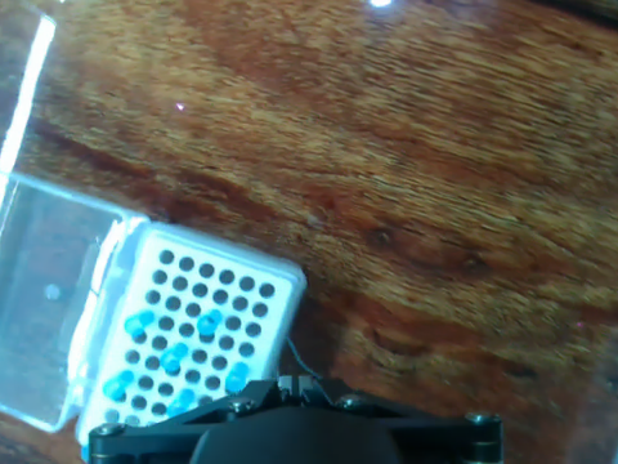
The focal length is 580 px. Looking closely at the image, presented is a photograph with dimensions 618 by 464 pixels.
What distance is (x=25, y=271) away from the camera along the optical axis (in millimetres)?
344

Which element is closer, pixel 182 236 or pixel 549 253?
pixel 182 236

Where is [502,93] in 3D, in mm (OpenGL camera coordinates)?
(113, 81, -341)

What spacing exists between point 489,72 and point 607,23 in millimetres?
73

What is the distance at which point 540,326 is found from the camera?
349mm

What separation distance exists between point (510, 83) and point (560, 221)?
86mm

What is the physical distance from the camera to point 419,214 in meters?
0.345

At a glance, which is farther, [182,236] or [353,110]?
[353,110]

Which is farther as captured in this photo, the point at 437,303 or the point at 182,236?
the point at 437,303

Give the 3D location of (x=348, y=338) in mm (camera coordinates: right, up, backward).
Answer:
(24, -64, -349)

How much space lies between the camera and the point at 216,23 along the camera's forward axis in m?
0.338

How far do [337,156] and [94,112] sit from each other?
145mm

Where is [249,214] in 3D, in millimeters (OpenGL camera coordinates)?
(-36, 10, -344)

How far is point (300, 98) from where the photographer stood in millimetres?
341

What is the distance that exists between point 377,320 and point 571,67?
186 millimetres

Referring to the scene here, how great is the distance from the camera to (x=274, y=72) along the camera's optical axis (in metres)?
0.340

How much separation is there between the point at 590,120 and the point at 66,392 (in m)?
0.348

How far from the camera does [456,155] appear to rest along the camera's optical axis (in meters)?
0.343

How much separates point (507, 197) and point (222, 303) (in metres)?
0.179

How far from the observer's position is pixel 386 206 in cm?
34.4

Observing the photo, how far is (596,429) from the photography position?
352 mm
